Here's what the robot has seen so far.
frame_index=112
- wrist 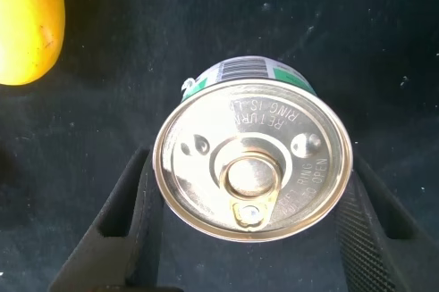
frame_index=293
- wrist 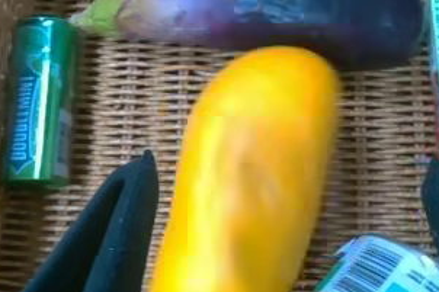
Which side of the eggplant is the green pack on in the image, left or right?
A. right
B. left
B
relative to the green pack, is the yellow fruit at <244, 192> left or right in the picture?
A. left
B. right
B
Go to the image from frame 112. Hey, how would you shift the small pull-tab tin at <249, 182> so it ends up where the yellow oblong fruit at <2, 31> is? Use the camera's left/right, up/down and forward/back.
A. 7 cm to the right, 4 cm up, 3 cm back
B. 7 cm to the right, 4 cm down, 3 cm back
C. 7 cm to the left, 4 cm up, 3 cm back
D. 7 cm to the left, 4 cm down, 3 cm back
C
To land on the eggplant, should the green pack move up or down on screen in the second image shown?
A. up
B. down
A
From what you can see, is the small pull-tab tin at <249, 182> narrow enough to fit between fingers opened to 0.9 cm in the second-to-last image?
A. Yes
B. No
B
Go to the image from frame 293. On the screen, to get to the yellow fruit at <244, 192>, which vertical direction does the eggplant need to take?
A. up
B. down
B
